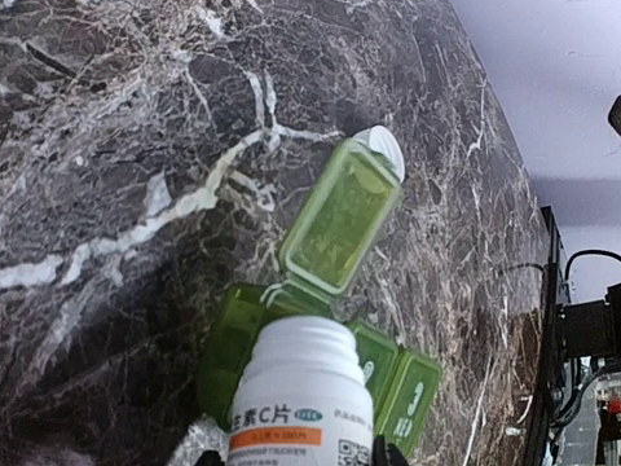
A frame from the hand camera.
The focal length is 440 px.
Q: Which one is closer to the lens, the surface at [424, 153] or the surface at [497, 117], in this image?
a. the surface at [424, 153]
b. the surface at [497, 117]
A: a.
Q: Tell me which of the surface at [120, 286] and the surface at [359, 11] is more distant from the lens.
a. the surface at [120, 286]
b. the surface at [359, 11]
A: b.
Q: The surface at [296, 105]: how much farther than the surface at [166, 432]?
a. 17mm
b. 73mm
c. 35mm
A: b.
